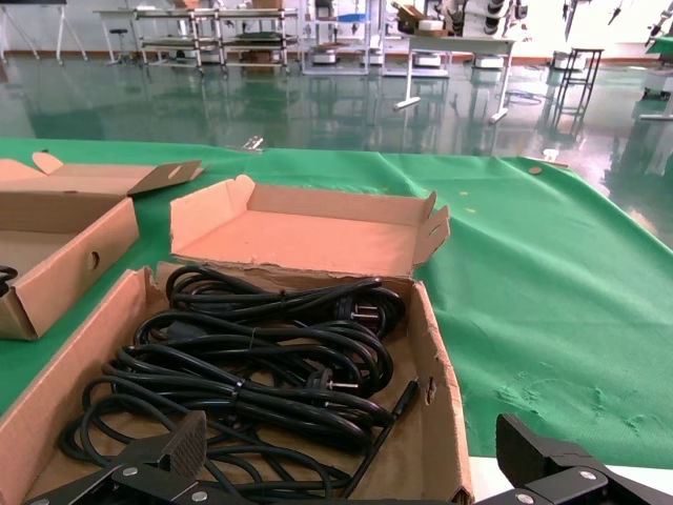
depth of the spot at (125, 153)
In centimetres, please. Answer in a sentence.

The range from the camera to the spot at (125, 153) is 77.8 centimeters.

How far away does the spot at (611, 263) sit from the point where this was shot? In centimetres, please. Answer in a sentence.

The image puts the spot at (611, 263) at a depth of 44.5 centimeters.

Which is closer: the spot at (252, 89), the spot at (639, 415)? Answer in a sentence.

Of the spot at (639, 415) and the spot at (252, 89), the one nearer the lens is the spot at (639, 415).

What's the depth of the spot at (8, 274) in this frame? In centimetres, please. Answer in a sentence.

Along the camera's viewing axis, the spot at (8, 274) is 43.0 centimeters out.

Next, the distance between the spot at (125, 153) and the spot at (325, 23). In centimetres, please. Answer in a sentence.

distance from the spot at (125, 153) to the spot at (325, 23) is roughly 398.0 centimeters

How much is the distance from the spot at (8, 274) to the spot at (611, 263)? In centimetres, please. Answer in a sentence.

The distance separating the spot at (8, 274) and the spot at (611, 263) is roughly 64.5 centimeters.

